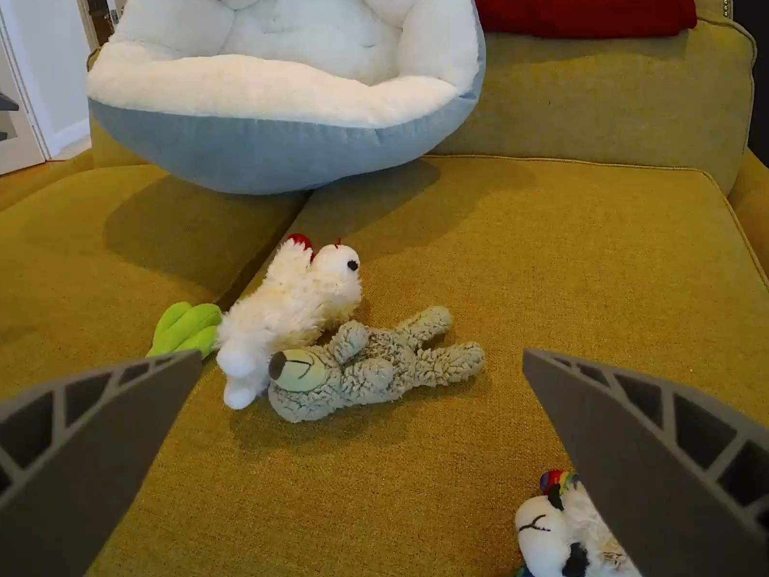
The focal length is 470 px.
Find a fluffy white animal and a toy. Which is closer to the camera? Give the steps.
Fluffy white animal: at (308, 295), depth ≈ 36.9 cm
Toy: at (368, 365), depth ≈ 31.1 cm
Comparison: 31.1 < 36.9
Closer: toy
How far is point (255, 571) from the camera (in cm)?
25.0
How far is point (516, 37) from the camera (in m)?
0.72
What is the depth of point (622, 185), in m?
0.59
